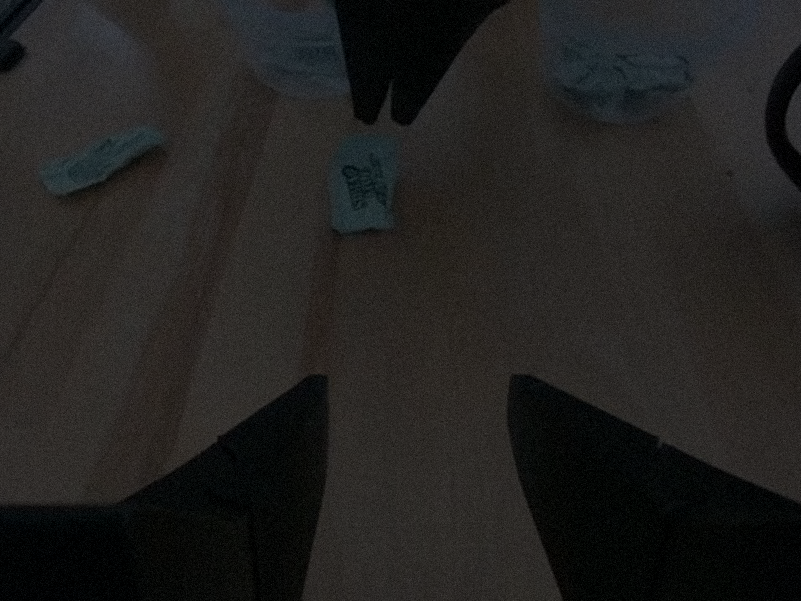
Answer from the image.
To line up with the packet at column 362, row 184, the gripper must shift left.
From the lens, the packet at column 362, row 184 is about 0.254 m away.
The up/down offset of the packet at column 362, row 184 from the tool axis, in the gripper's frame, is 0.019 m up.
